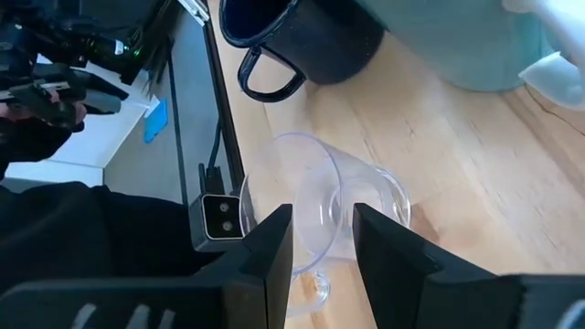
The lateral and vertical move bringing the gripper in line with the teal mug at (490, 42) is 6.3 centimetres right and 6.0 centimetres up.
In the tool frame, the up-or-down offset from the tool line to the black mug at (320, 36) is 6.7 centimetres up.
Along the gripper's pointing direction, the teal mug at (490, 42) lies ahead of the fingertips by 2.6 centimetres.
